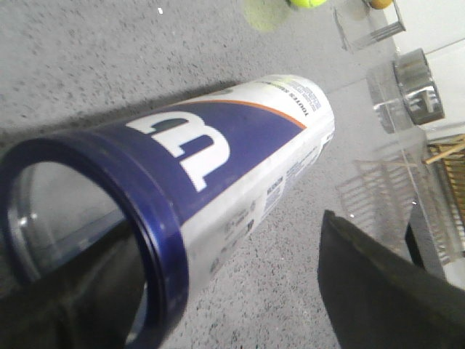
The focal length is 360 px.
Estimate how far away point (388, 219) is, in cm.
58.7
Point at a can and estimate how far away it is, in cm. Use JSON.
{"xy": [194, 171], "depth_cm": 12.0}
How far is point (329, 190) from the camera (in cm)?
41.5
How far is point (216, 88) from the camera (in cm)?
28.4
